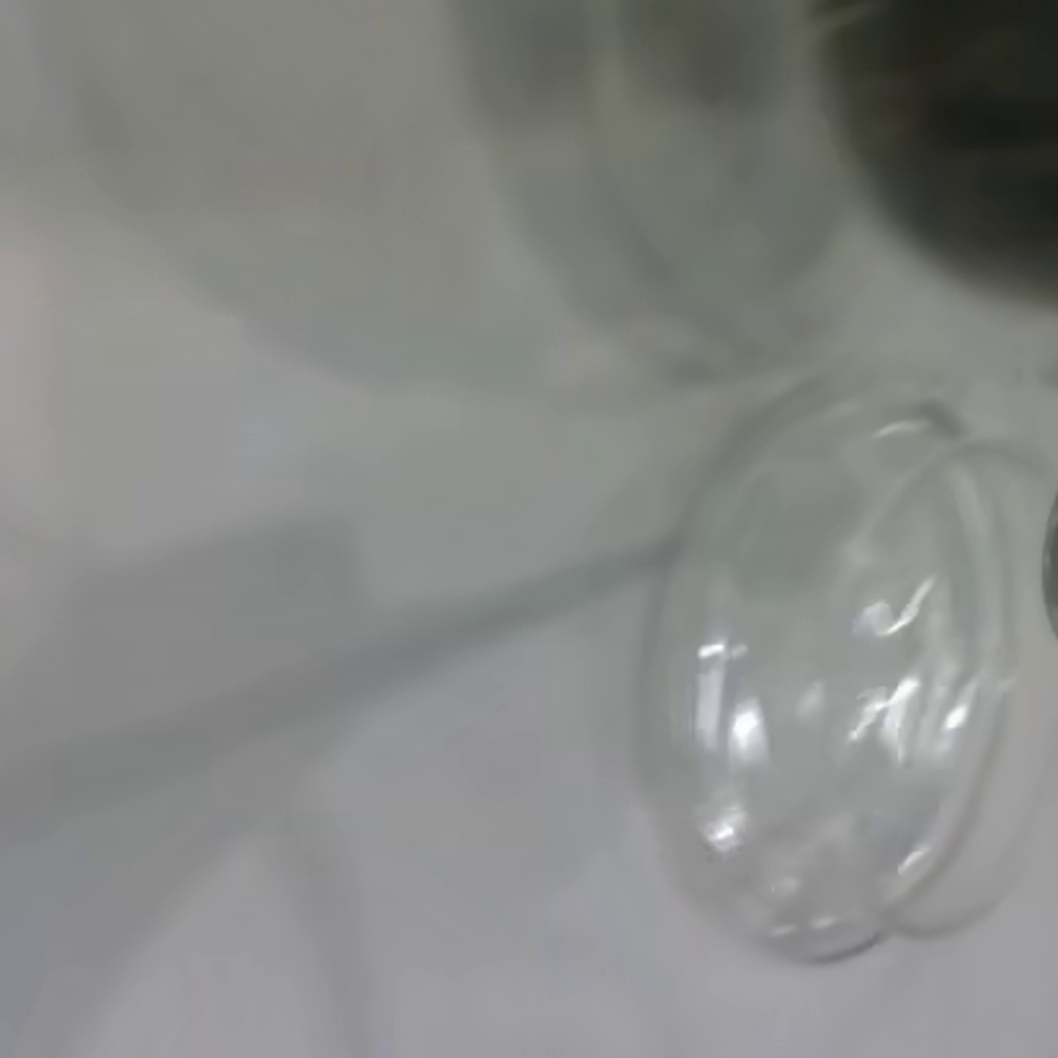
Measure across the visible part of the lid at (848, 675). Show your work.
Actual size ≈ 9.6 cm
Opposite edges: (843, 956), (855, 394)
Size in pixels = √((855 - 843)² + (956 - 394)²) = 562 px
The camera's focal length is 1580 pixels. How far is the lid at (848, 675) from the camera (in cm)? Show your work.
Depth = focal length · actual size / size in pixels = 1580 · 9.6 / 562 = 27.0 cm
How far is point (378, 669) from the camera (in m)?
0.190
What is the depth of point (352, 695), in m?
0.187
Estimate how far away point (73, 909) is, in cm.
16.2
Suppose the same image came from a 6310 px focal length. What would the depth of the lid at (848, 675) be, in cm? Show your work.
Depth = focal length · actual size / size in pixels = 6310 · 9.6 / 562 = 107.8 cm
